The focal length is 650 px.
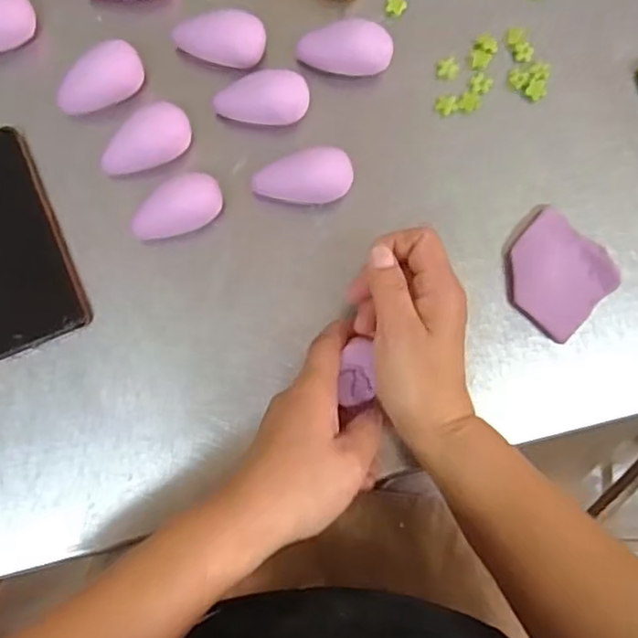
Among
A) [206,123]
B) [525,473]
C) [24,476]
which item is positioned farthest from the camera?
[206,123]

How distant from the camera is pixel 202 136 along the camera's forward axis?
49.0 cm

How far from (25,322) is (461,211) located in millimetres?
321

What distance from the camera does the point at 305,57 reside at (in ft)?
1.585

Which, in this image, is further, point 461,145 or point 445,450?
point 461,145

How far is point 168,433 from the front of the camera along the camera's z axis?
1.475 feet

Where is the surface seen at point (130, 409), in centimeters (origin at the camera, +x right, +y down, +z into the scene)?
(-13.1, 6.3, 45.2)

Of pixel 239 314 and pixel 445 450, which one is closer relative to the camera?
pixel 445 450

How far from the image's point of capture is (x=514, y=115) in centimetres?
48.9

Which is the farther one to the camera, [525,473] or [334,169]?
[334,169]

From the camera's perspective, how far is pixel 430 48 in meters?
0.497

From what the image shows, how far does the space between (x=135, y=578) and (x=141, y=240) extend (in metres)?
0.233

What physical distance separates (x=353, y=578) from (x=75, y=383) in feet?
0.837

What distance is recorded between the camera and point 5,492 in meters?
0.446

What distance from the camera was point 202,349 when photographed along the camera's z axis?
1.511 feet

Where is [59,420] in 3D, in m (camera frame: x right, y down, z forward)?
(-0.180, 0.070, 0.453)

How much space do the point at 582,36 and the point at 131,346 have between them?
41.6 cm

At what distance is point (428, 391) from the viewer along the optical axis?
14.22 inches

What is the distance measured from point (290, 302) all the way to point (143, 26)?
0.808ft

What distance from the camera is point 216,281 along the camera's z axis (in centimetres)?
46.6

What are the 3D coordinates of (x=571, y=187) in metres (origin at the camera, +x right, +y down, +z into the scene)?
(0.188, -0.097, 0.484)

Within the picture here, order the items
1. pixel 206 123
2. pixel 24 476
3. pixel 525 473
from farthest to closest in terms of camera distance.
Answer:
pixel 206 123 > pixel 24 476 > pixel 525 473

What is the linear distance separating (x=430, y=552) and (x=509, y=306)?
0.188 m
